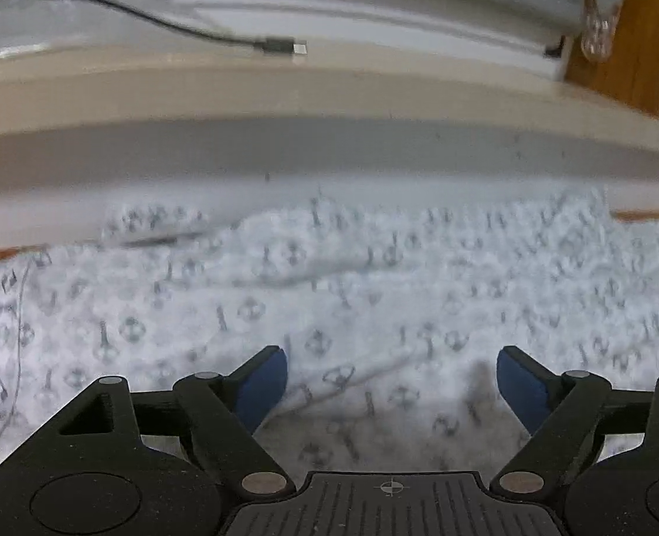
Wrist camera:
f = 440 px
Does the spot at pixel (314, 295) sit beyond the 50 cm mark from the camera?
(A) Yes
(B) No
B

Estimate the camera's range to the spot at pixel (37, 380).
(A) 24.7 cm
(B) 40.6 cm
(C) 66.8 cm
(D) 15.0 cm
D

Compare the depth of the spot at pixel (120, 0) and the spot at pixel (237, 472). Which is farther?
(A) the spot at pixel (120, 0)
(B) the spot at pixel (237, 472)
A

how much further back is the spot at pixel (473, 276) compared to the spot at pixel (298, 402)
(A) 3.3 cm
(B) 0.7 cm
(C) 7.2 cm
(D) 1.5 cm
C

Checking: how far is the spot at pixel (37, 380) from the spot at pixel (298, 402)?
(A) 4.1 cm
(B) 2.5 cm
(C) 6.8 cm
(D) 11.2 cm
D

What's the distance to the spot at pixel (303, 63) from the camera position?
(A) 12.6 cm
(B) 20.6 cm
B

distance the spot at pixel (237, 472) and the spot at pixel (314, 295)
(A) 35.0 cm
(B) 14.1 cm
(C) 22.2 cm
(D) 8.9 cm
B

